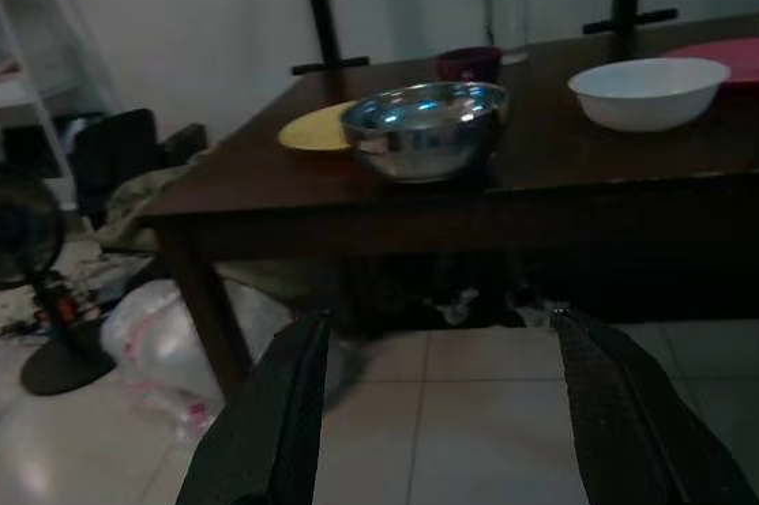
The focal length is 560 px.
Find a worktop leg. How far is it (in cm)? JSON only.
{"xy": [202, 286], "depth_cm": 63.6}
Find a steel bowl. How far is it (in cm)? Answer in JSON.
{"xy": [417, 134], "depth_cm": 47.0}
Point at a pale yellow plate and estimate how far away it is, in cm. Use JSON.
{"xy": [318, 132], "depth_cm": 70.6}
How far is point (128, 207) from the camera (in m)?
1.431
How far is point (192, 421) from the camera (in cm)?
119.1
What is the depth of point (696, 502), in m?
0.066
